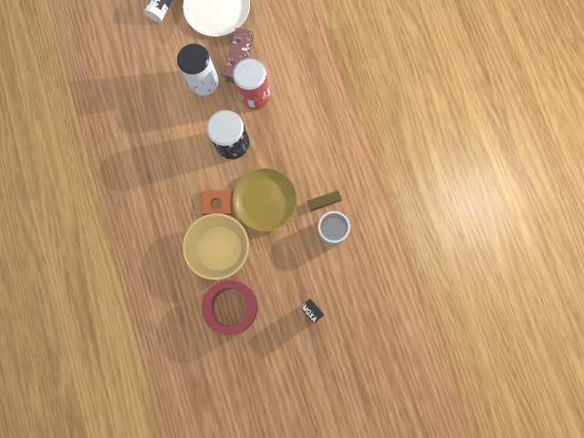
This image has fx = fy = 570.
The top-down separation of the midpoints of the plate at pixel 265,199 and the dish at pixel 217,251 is 14.1 centimeters.
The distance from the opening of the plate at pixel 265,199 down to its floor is 1.5 centimeters.
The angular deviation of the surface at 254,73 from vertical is 90 degrees.
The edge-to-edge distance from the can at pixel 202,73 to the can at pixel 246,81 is 5.3 centimeters.
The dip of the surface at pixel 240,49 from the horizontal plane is 0 degrees.
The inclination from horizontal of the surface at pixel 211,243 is 0 degrees.
